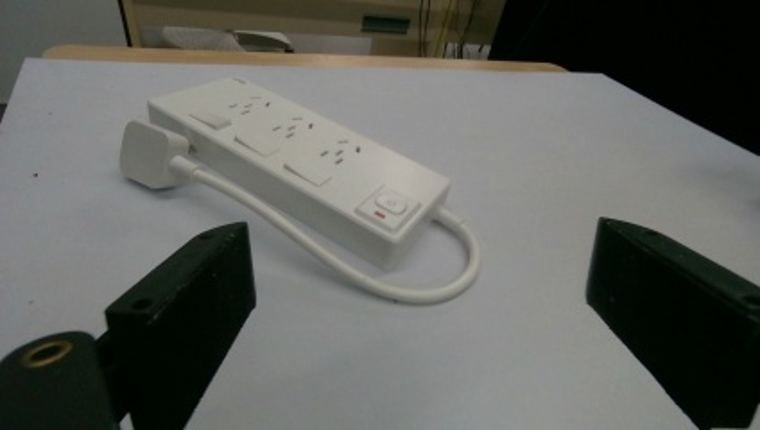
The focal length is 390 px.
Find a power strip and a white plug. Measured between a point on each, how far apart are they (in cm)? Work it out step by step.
Power strip: pixel (350, 187), depth ≈ 25.0 cm
White plug: pixel (151, 146), depth ≈ 23.4 cm
Difference in the image plane ≈ 12.2 cm
Depth difference = 25.0 - 23.4 = 1.6 cm
Straight-line distance = √(difference in the image plane² + depth difference²) = √(12.2² + 1.6²) = 12.3 cm
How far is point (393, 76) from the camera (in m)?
0.483
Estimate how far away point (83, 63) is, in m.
0.350
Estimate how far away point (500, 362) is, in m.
0.202
